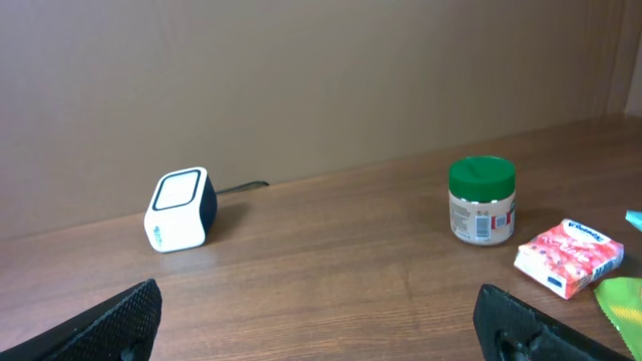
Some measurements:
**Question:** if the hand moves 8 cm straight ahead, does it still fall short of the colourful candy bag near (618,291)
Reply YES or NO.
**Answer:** YES

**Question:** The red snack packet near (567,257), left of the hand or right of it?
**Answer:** My answer: right.

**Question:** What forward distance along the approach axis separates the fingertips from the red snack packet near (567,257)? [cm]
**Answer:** 16.4 cm ahead.

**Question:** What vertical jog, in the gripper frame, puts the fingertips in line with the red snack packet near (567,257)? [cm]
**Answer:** The up/down offset of the red snack packet near (567,257) from the tool axis, in the gripper's frame, is 11.2 cm down.

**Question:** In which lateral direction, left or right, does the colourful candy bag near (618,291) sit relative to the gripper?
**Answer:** Right.

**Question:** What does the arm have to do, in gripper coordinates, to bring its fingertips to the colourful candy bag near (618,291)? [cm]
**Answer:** It's 24.5 cm right, 12.1 cm down and 13.2 cm forward.

